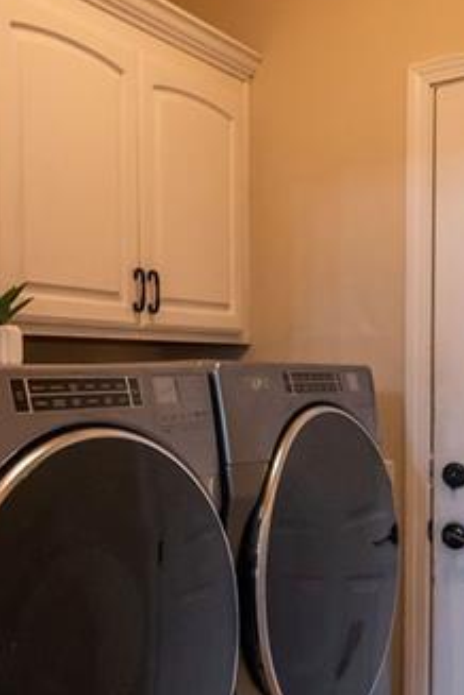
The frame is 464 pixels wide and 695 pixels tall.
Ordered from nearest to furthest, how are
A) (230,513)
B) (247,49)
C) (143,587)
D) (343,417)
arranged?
1. (143,587)
2. (230,513)
3. (343,417)
4. (247,49)

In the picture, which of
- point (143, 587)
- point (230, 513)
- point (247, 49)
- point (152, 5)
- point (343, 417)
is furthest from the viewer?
point (247, 49)

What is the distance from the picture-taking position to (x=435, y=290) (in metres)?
2.24

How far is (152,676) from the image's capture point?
1.13 meters

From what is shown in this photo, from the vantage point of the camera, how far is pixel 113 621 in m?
1.06

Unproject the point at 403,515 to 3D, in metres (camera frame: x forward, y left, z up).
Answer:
(2.23, -0.45, -0.45)

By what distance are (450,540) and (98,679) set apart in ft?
4.41

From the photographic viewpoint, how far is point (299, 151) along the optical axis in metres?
2.47

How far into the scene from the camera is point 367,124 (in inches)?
93.0

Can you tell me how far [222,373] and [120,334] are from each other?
677 mm

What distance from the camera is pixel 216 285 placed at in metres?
2.35

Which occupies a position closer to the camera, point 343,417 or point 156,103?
point 343,417

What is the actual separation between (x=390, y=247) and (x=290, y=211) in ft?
1.08

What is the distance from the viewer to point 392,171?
2.31 m

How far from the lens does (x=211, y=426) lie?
1355mm

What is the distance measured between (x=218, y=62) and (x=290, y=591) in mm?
1523

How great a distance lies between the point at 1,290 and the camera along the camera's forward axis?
1707 millimetres

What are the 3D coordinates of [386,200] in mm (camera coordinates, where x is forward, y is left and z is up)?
(2315, -403, 377)

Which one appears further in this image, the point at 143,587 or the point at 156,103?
the point at 156,103

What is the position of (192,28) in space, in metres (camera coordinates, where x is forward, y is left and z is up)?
(2.26, 0.10, 0.80)

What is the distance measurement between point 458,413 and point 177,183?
0.93m

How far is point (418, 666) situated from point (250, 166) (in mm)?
1473

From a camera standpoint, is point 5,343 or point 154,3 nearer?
point 5,343
